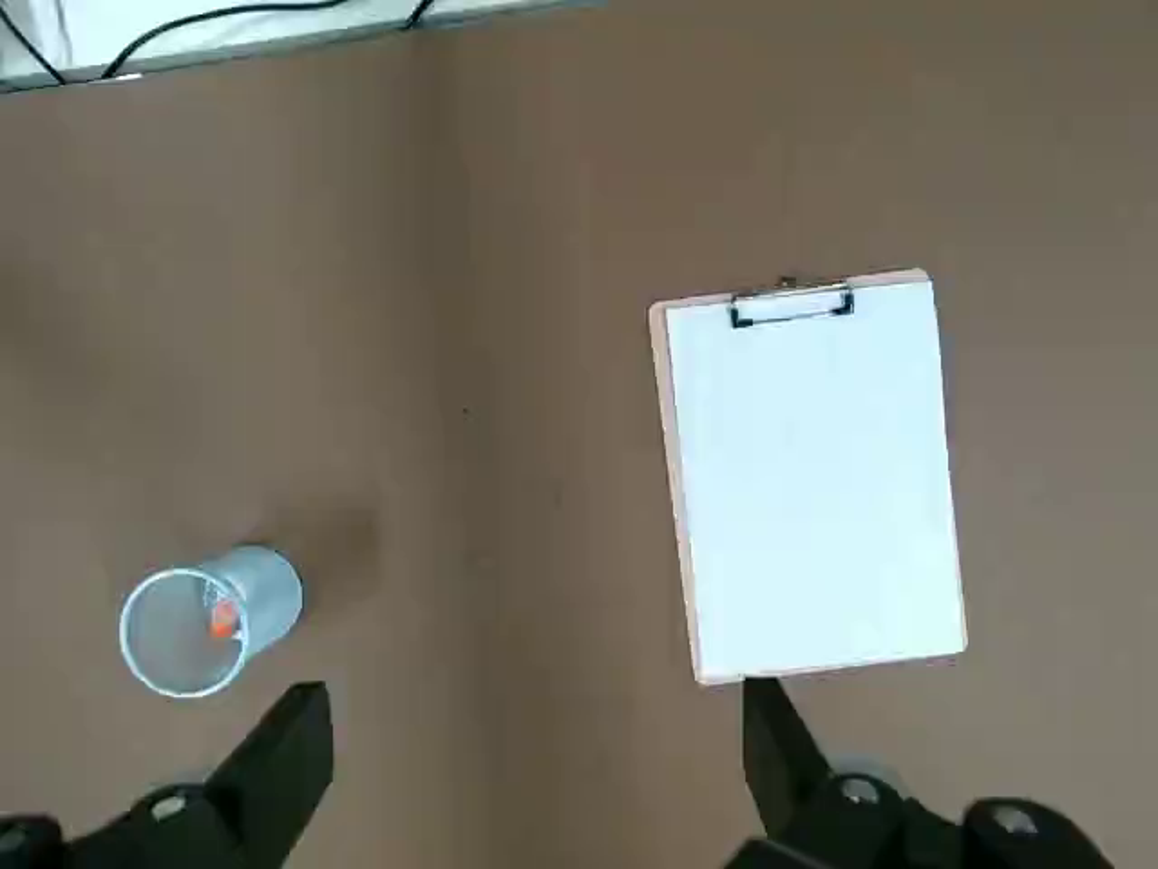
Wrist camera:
Grasp planning: width of the flat white clipboard?
(a) 0.341 m (b) 0.223 m (c) 0.146 m
b
dist the flat white clipboard @ x=815, y=475 to the translucent blue plastic cup @ x=205, y=623?
(a) 0.492 m (b) 1.043 m
a
Let me know the depth of the translucent blue plastic cup.
(a) 0.538 m (b) 0.253 m (c) 0.119 m
a
